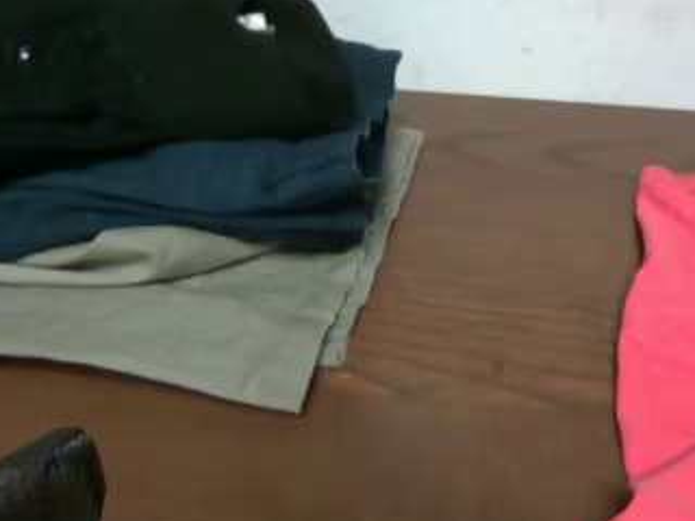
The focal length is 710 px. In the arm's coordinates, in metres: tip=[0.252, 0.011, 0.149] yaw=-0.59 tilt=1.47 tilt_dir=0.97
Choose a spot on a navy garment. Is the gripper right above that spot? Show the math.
Navy garment: at (253, 189)
Where the gripper would land: below the image
Error right in the image ≈ -0.085 m
Error up in the image ≈ 0.237 m
Image right, in the arm's axes = (cos(yaw), sin(yaw)) = (cos(-0.59), sin(-0.59)) = (0.831, -0.556)
Image up, in the arm's axes = (-sin(yaw), cos(yaw)) = (0.556, 0.831)
Move = error right · image right + error up · image up = -0.085 · (0.831, -0.556) + 0.237 · (0.556, 0.831) = (0.061, 0.244) m
Goal = tip + move = (0.252, 0.011) + (0.061, 0.244) = (0.313, 0.255) m
Length of the move = √(0.061² + 0.244²) = 0.252 m
Lined up (within 0.02 m)? 0.252 ≥ 0.02, so no
